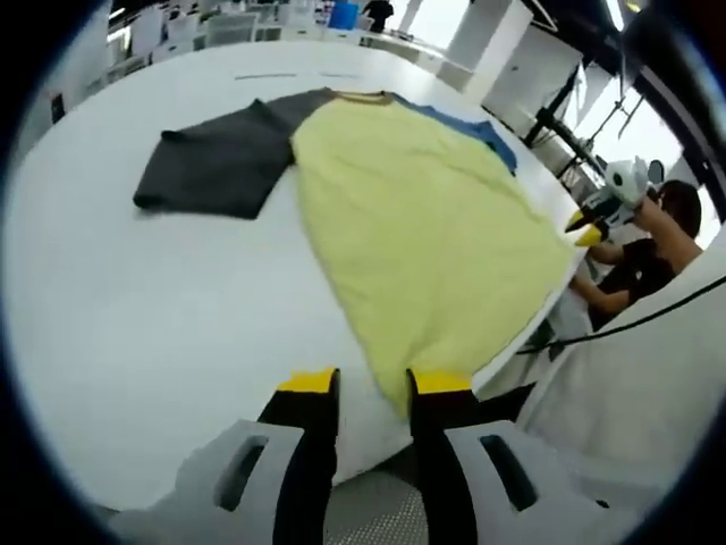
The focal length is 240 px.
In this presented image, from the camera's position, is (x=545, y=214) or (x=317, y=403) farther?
(x=545, y=214)

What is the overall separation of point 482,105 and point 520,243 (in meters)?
5.239

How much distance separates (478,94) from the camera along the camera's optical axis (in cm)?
314.0

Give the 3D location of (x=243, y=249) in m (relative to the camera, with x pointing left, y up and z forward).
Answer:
(0.090, 0.013, 0.151)

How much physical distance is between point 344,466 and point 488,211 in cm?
29.0

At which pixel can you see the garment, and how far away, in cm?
(431,227), 21.5 cm

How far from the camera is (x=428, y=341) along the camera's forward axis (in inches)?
6.21

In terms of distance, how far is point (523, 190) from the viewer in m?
0.345

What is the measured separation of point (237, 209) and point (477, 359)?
0.719 feet

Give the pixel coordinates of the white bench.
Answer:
(148, 341)

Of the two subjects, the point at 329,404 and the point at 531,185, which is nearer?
the point at 329,404

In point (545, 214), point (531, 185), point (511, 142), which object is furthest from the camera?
point (511, 142)

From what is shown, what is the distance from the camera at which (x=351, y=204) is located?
19.8cm

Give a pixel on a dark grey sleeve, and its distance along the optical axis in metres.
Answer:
(221, 159), 0.181 metres

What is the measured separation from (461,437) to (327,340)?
10.1 centimetres

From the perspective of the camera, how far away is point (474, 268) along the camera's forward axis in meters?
0.207

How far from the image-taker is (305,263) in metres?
0.161

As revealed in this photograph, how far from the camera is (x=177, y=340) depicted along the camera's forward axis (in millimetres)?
107

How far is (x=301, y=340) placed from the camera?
5.32 inches

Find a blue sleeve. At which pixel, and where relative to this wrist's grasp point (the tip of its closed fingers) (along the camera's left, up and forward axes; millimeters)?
(482,131), offset (-239, 345, 294)

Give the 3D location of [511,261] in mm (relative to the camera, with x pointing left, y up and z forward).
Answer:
(-150, 7, 231)
